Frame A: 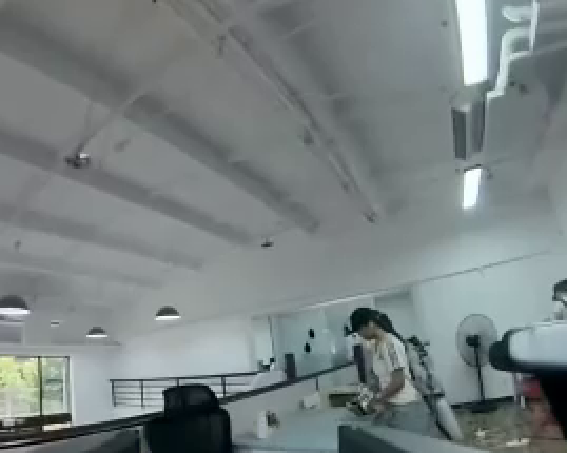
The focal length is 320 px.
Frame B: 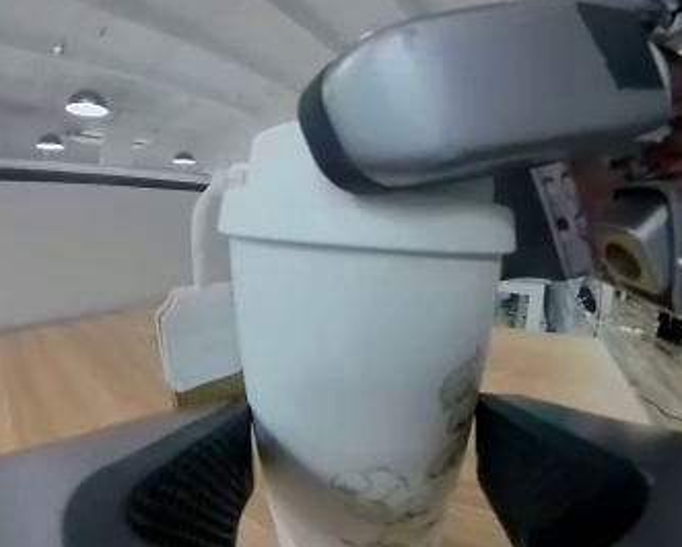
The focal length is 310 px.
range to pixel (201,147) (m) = 6.76
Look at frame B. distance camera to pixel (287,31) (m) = 3.91
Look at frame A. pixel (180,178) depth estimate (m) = 4.41
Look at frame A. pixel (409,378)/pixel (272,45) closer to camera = pixel (409,378)
